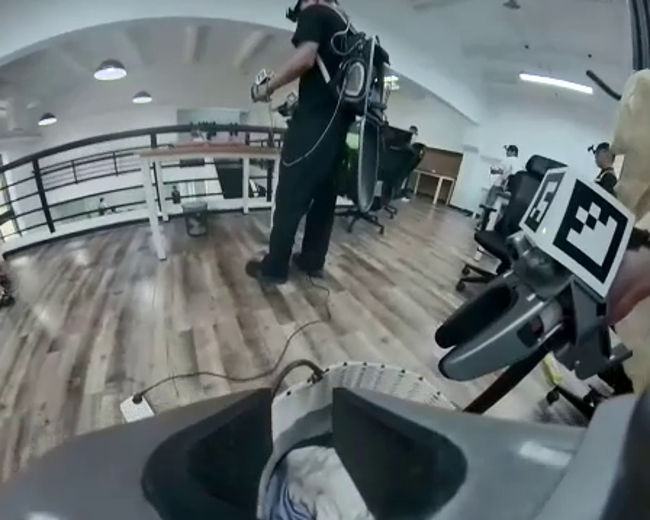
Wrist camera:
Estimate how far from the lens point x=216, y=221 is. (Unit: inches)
80.7in
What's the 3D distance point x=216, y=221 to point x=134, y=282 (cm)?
115.0cm
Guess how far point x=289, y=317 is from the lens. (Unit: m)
1.020m
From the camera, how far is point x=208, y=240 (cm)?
164.4cm
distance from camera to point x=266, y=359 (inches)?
30.9in
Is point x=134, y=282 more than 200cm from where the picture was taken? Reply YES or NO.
NO
